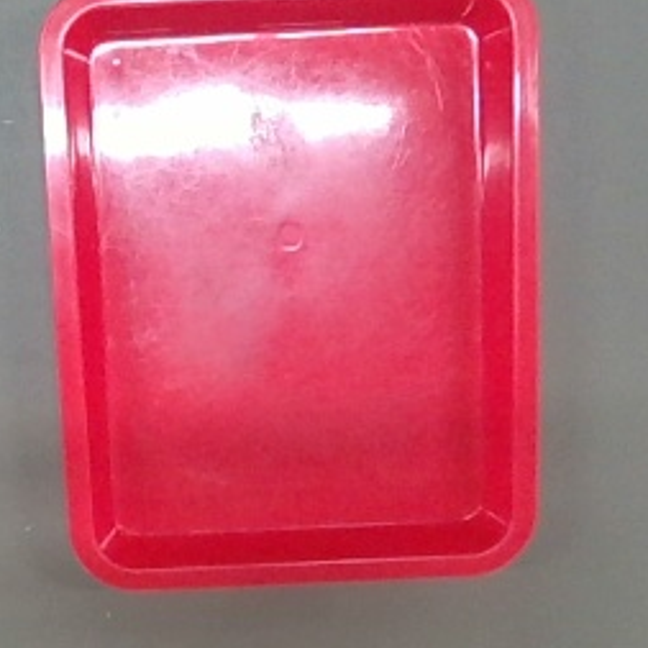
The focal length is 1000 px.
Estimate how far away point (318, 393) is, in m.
0.57
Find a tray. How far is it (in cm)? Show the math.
Position in the image: (293, 162)
Edges: (54, 289), (537, 266)
Apparent size = sqrt((537 - 54)^2 + (289 - 266)^2) = 484 px
Actual size ≈ 26.3 cm
Depth = focal length * actual size / apparent size = 1000 * 26.3 / 484 = 54.3 cm
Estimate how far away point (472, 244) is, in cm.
55.9
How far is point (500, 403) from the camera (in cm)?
56.0
